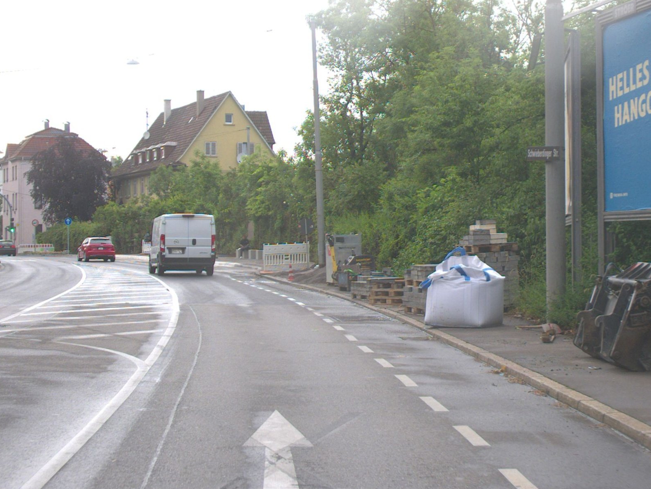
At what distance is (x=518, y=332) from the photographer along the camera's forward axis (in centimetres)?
2017

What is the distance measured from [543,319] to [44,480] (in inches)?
581

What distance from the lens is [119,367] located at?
51.7ft

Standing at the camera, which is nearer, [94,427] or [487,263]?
[94,427]

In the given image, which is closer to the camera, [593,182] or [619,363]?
[619,363]

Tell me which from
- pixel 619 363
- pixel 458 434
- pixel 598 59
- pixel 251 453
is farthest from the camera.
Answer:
pixel 598 59

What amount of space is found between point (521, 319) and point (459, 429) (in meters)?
12.4

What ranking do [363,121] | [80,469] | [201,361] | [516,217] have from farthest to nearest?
1. [363,121]
2. [516,217]
3. [201,361]
4. [80,469]

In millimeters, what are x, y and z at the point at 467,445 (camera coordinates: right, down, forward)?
(1015, 1424, 10046)

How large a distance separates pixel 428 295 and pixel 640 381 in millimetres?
10848

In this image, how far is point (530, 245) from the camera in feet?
82.6

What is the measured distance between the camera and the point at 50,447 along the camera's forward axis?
988 centimetres

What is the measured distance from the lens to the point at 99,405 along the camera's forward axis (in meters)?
12.0

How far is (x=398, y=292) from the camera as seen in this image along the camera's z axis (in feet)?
94.8

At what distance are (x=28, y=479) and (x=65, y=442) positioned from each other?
1589mm

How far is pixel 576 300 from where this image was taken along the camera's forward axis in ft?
64.5

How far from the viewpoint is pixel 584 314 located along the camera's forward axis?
62.2 ft

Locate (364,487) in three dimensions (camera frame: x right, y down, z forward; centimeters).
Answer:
(24, 144, 841)

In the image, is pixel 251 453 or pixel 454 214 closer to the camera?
pixel 251 453

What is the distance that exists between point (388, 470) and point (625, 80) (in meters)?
11.0

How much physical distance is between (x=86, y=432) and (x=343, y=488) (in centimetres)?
273

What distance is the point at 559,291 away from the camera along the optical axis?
2162 cm

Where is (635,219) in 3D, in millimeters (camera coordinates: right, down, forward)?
(4078, -324, 18498)
